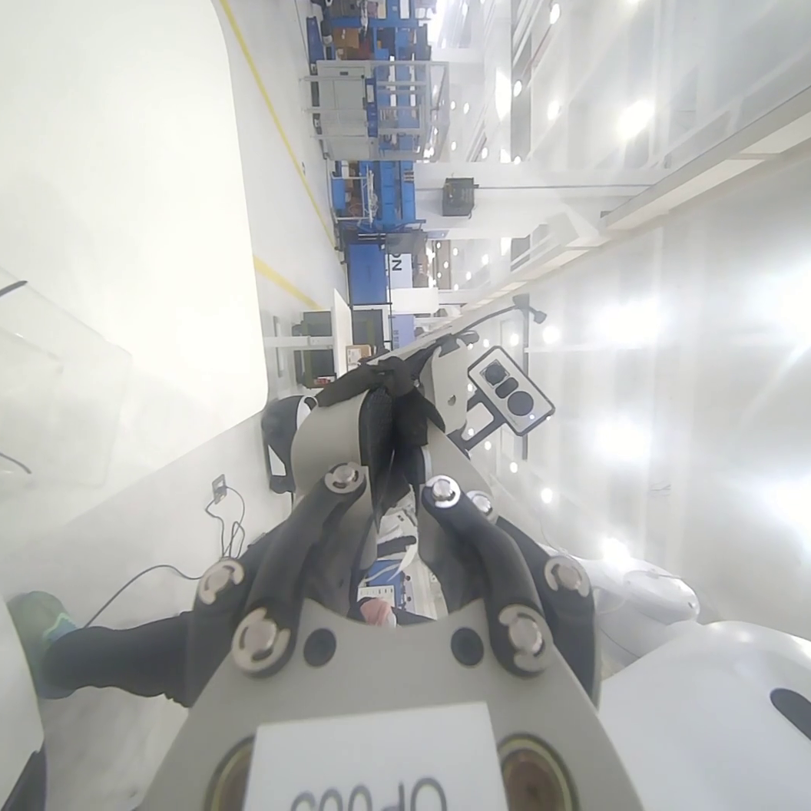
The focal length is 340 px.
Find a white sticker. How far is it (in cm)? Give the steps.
Pixel: (426, 759)
Edge pixels: (253, 757), (497, 757)
Span in the image = 497 - 253 = 244 px
Real span ≈ 3.5 cm
Depth = focal length * real span / span in the image = 340 * 3.5 / 244 = 4.9 cm
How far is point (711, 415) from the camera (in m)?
3.578
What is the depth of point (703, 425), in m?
3.635
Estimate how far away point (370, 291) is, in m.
6.197
